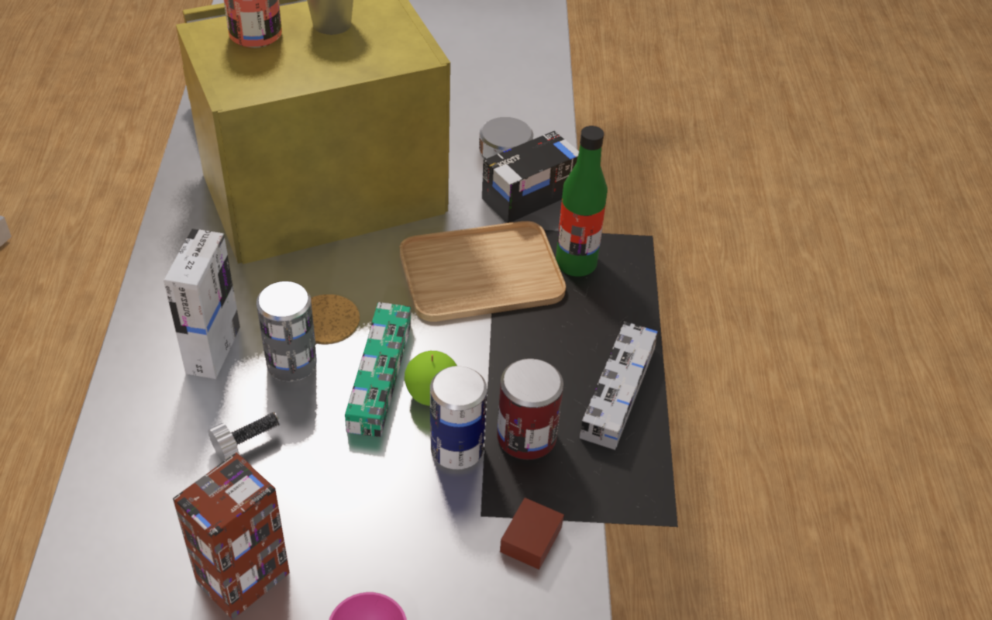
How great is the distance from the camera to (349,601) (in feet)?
4.05

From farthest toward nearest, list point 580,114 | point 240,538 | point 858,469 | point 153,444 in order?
point 580,114, point 858,469, point 153,444, point 240,538

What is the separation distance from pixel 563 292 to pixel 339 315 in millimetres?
310

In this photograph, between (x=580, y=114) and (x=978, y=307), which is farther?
(x=580, y=114)

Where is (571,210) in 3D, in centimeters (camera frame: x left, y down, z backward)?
(-10.2, -13.4, -155.5)

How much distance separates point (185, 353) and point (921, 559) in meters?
1.43

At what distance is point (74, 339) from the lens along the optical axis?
2.43 m

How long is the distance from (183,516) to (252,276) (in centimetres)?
51.5

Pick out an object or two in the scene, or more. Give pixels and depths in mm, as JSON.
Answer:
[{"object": "can", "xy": [287, 331], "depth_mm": 1409}, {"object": "box", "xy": [528, 176], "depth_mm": 1667}]

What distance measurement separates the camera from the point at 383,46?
5.093 feet

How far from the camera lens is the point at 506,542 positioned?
129.9 centimetres

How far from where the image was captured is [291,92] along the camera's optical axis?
1.47 m

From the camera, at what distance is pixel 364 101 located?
1.51 metres

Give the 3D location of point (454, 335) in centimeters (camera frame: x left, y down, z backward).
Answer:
(5.6, 3.4, -154.9)

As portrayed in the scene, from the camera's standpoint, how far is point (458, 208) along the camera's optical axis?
1728mm

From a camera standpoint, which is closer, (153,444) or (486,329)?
(153,444)

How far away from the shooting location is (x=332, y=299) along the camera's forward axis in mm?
1580

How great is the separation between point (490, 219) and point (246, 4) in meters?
0.47
